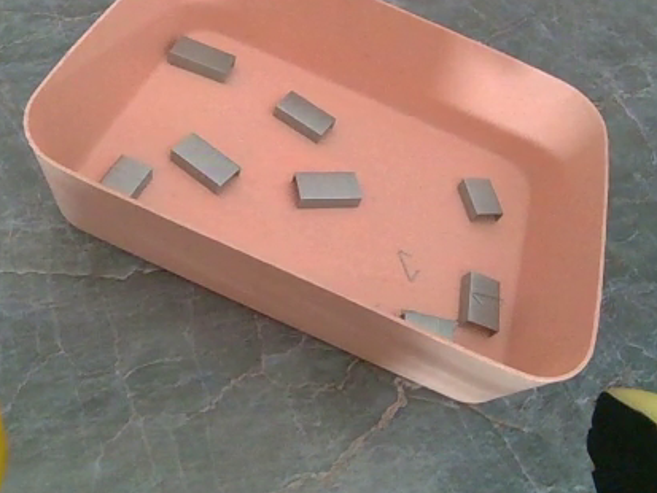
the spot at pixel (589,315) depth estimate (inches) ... 7.6
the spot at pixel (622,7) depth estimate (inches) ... 14.9
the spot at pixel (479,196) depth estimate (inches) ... 10.1
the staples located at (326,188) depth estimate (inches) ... 9.3
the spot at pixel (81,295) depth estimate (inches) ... 7.8
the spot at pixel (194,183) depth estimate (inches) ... 8.9
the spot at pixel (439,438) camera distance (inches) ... 8.2
